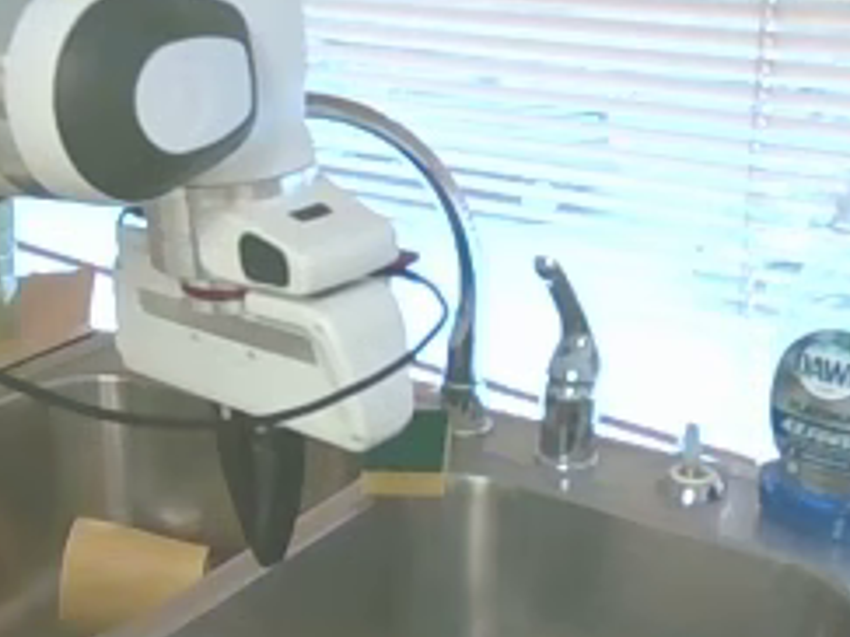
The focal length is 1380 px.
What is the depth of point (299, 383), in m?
0.662
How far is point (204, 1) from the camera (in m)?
0.569
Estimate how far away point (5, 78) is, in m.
0.540
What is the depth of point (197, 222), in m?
0.639
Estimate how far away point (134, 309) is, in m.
0.744
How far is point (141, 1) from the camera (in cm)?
54.3
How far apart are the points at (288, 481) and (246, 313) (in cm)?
10.2
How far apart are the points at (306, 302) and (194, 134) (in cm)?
9.6
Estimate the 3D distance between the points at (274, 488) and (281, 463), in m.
0.014
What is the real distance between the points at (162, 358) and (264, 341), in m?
0.090
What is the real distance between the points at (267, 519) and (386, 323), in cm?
15.0
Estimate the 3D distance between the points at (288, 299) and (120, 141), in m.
0.119
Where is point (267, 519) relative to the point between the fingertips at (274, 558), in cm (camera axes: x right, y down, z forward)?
-0.1, -2.3, -2.8
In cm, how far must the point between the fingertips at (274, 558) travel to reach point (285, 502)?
4.1
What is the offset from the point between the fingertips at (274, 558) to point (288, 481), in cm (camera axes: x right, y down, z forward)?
1.1, -4.3, -3.0
